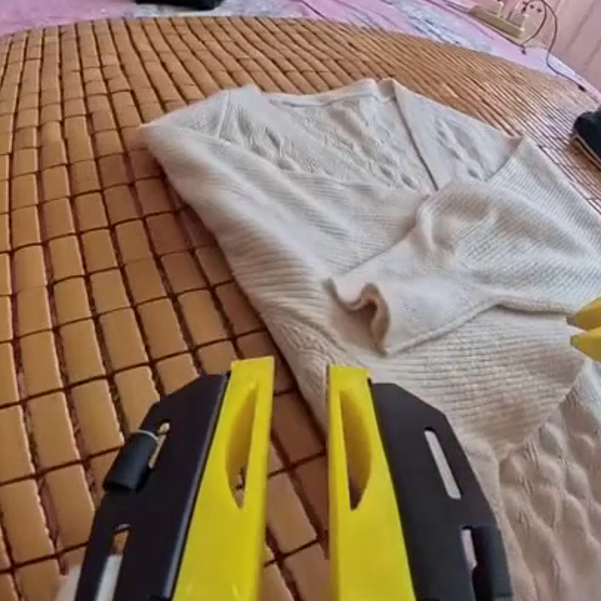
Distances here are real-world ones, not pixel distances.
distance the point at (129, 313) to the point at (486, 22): 140.5 cm
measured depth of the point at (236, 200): 25.8 cm
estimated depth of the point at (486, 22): 108.2 cm
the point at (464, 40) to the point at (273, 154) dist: 79.5 cm
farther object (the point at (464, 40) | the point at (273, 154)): the point at (464, 40)
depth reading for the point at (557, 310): 28.6 cm
